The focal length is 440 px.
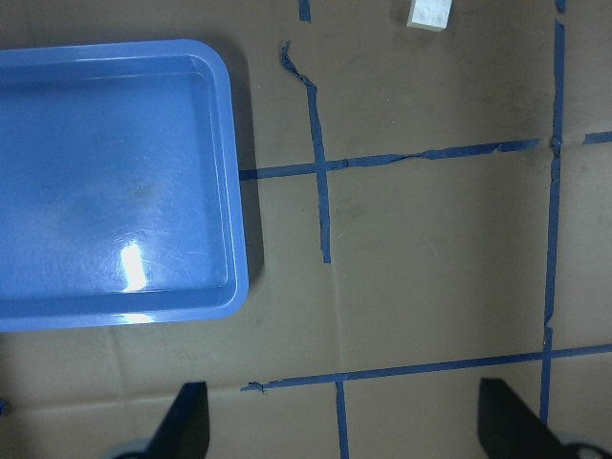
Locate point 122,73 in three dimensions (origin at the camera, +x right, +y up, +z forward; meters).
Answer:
(-0.175, 0.142, 0.409)

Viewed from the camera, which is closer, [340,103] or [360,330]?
[340,103]

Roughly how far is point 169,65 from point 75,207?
17.4 cm

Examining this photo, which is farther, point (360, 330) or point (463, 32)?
point (360, 330)

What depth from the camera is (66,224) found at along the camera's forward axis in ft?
1.471

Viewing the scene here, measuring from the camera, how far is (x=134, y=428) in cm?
51.1

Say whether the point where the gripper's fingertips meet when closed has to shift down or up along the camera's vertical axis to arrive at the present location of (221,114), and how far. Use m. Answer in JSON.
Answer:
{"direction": "up", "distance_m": 0.160}

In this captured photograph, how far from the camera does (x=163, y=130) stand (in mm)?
428

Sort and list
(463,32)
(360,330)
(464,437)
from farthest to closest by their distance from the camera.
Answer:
(464,437)
(360,330)
(463,32)

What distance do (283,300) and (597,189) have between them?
0.346 meters

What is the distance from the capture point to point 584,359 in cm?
50.3

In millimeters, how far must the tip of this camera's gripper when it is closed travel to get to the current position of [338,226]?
304

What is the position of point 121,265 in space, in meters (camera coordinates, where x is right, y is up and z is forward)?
(-0.198, -0.041, 0.460)

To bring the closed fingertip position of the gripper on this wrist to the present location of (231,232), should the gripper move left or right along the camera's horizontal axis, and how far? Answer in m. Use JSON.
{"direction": "left", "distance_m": 0.088}

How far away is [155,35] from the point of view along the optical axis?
1.340 ft

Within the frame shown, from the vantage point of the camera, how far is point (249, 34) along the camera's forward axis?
41.0 centimetres

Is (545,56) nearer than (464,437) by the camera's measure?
Yes

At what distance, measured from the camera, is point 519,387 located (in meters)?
0.510

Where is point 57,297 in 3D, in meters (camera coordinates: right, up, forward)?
(-0.269, -0.076, 0.467)

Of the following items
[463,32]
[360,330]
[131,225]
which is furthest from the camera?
[360,330]

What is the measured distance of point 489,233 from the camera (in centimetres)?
46.3

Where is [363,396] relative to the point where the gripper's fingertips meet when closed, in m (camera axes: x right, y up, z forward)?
(0.049, -0.135, 0.348)

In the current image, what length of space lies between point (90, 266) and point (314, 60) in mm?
309

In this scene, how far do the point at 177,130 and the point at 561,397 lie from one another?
0.522 metres

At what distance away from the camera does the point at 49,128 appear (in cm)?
42.5

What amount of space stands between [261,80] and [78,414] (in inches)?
16.76

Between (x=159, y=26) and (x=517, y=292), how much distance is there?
0.451 meters
